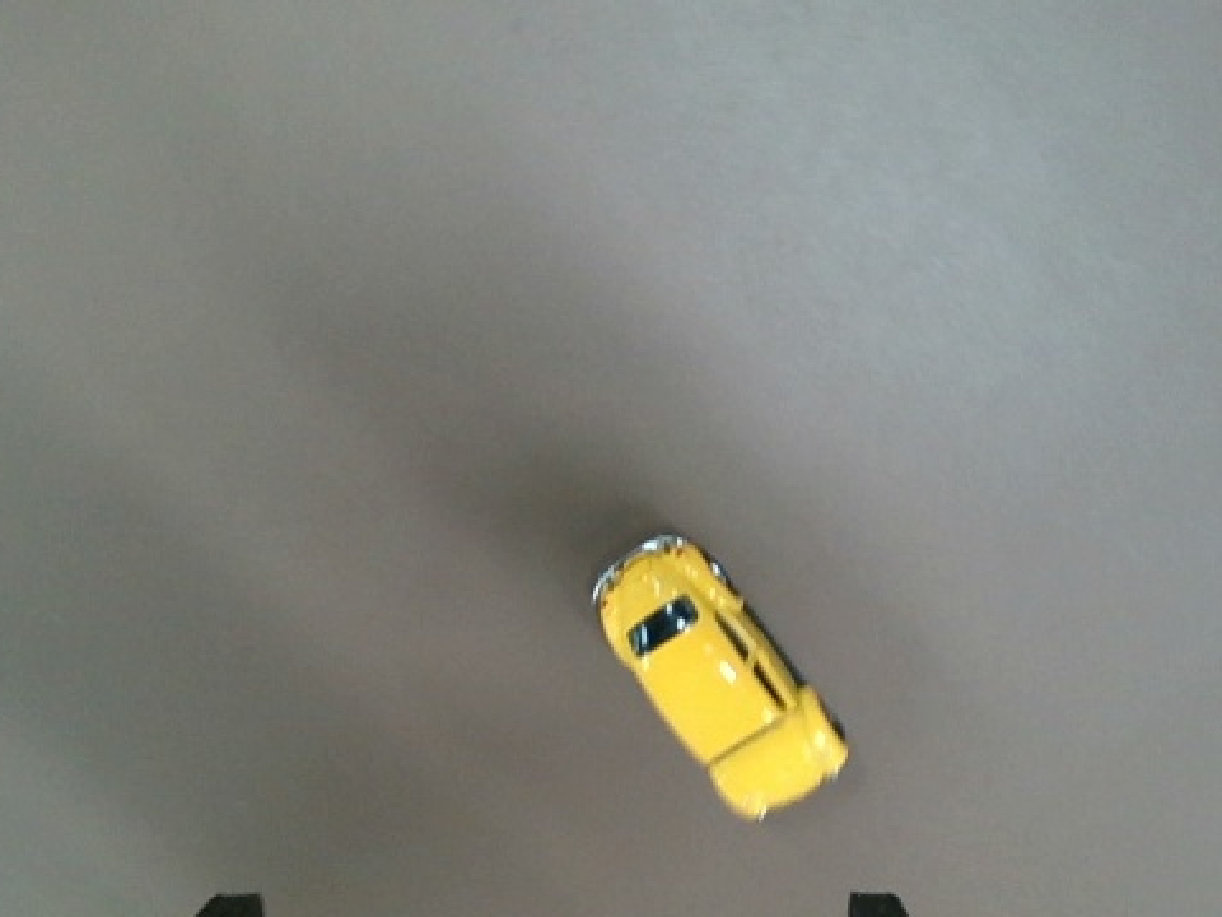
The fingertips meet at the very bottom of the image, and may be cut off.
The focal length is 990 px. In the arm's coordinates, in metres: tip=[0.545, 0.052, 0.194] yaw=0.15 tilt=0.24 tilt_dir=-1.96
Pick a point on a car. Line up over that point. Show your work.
Car: at (721, 681)
Going straight down, the gripper lands at: (657, 568)
Offset right in the image ≈ 0.023 m
Offset up in the image ≈ -0.035 m
Image right, in the arm's axes = (cos(yaw), sin(yaw)) = (cos(0.15), sin(0.15)) = (0.989, 0.149)
Image up, in the arm's axes = (-sin(yaw), cos(yaw)) = (-0.149, 0.989)
Move = offset right × image right + offset up × image up = 0.023 × (0.989, 0.149) + (-0.035) × (-0.149, 0.989) = (0.028, -0.031) m
New position = tip + move = (0.545, 0.052) + (0.028, -0.031) = (0.573, 0.021) m
Distance to move = √(0.028² + (-0.031)²) = 0.042 m
Lined up before moving (within 0.02 m)? 0.042 ≥ 0.02, so no
